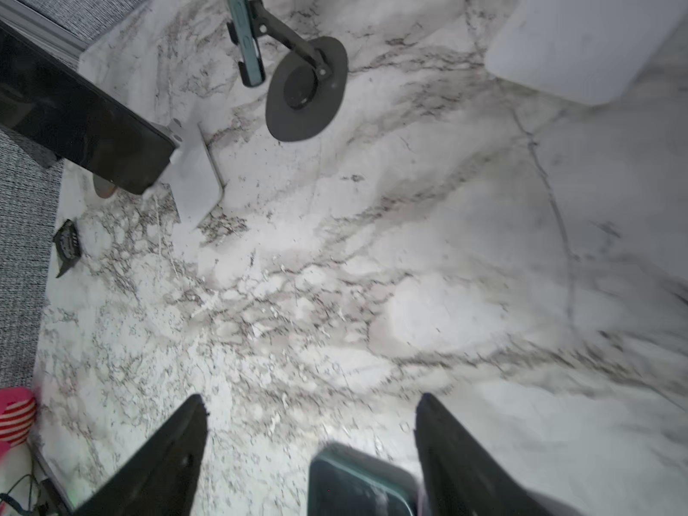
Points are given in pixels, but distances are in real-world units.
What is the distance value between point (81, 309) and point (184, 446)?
1.658 feet

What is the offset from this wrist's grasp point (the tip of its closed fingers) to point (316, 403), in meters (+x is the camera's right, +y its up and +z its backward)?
(-0.008, -0.051, -0.117)

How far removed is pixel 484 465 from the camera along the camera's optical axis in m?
0.070

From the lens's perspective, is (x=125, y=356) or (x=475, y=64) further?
(x=125, y=356)

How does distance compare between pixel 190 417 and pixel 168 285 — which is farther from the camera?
pixel 168 285

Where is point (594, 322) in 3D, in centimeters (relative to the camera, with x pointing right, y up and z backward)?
(11.4, -2.7, -15.0)

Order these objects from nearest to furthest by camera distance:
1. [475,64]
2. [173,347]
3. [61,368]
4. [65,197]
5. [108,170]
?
1. [475,64]
2. [108,170]
3. [173,347]
4. [61,368]
5. [65,197]

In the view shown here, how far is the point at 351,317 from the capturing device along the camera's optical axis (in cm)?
20.5

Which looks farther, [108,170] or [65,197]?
[65,197]

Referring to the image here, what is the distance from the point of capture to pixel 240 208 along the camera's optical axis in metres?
0.264

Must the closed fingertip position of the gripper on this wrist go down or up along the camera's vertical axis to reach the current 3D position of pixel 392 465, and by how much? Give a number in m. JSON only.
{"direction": "down", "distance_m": 0.072}

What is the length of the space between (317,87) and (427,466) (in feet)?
0.778

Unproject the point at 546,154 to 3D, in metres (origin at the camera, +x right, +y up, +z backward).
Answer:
(0.103, 0.050, -0.162)

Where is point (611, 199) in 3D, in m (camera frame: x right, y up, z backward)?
(0.123, 0.026, -0.150)

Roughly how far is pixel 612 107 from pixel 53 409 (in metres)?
0.738

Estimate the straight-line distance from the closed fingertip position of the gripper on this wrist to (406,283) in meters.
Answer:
0.112

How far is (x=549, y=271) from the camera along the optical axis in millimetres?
159

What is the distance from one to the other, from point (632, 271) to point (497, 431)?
3.71 inches

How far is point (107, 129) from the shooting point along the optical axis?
0.220 metres

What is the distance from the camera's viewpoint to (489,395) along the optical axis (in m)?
0.166

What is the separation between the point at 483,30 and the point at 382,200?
0.109 meters

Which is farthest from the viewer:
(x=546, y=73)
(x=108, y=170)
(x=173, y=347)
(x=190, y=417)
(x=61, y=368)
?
(x=61, y=368)

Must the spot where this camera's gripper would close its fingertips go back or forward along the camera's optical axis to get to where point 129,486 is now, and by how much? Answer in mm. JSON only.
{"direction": "back", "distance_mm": 39}

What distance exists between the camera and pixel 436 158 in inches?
7.33

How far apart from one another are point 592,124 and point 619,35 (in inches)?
1.44

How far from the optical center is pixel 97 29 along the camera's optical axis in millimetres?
504

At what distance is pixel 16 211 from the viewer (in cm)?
50.1
